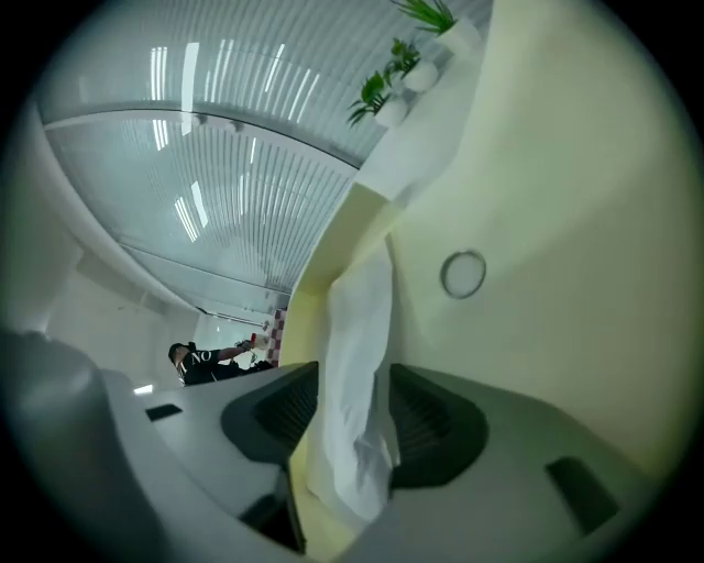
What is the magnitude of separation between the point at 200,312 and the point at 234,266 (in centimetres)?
358.1

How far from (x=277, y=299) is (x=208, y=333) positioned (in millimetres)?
3298

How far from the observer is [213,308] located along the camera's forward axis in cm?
246.0

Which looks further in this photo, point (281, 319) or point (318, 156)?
point (281, 319)

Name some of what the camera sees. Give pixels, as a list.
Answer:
- folder (359,321)
- paper (358,351)
- round fastener (462,274)

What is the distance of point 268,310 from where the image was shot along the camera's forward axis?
1.927m

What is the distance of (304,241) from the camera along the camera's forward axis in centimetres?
71.0

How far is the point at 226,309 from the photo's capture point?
7.696ft

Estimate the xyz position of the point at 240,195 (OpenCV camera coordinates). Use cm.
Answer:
(-39.5, -30.0, 48.1)

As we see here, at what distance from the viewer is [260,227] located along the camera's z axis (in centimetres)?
63.2

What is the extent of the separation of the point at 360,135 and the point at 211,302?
2.780 m

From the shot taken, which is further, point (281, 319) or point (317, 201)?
point (281, 319)

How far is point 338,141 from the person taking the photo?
0.358m

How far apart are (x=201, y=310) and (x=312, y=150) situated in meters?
4.354

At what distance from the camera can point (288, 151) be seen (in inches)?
14.45

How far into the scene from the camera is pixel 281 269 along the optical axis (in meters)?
0.961

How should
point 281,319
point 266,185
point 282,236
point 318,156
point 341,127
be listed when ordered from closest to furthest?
point 341,127
point 318,156
point 266,185
point 282,236
point 281,319

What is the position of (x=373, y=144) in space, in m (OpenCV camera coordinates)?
(0.053, -0.355, 0.362)
